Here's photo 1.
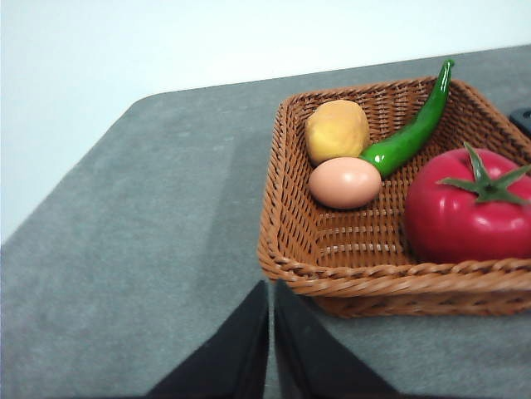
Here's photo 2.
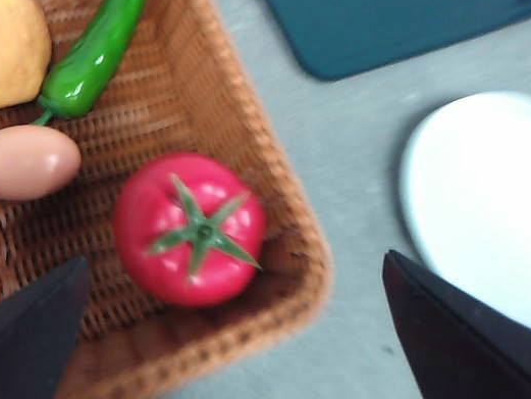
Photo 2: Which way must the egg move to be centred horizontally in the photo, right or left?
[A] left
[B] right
B
